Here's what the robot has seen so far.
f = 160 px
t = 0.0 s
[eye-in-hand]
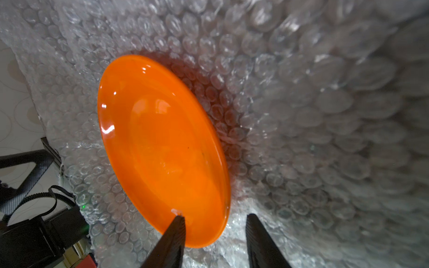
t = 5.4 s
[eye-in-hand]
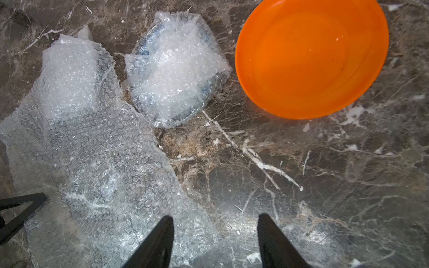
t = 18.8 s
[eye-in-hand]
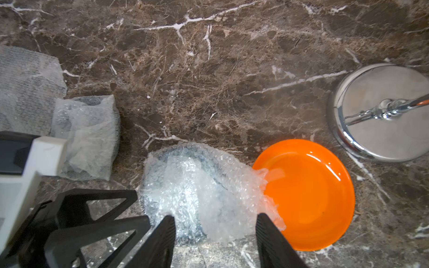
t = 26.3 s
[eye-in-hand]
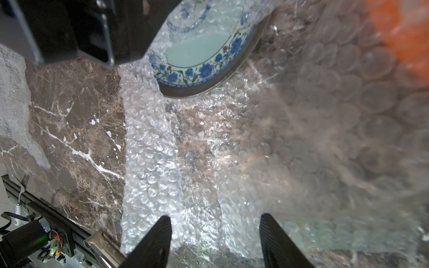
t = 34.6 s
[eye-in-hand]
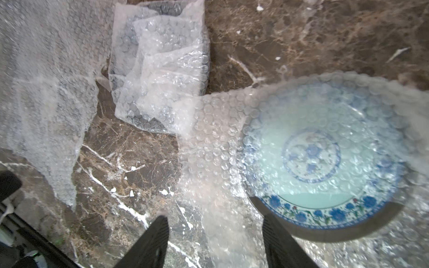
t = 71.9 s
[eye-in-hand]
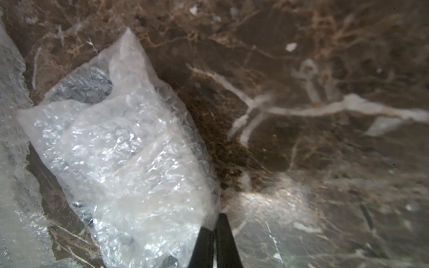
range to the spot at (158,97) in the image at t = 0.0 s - 11.1 cm
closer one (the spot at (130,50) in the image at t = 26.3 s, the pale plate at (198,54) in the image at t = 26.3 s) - the spot at (130,50) in the image at t = 26.3 s
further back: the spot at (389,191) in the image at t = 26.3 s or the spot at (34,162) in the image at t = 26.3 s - the spot at (34,162) in the image at t = 26.3 s
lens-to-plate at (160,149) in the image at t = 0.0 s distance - 13.6 cm
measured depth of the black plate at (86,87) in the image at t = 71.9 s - 10.2 cm
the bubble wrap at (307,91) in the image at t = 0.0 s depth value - 6.8 cm
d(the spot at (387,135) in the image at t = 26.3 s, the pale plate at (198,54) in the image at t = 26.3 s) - 13.9 cm
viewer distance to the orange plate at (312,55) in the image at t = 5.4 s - 19.0 cm
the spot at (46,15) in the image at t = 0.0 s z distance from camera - 13.3 cm
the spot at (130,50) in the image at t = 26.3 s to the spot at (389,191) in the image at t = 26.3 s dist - 16.8 cm
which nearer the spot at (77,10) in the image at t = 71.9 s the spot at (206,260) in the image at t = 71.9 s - the spot at (206,260) in the image at t = 71.9 s
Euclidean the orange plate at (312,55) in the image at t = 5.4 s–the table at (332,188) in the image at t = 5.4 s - 14.7 cm
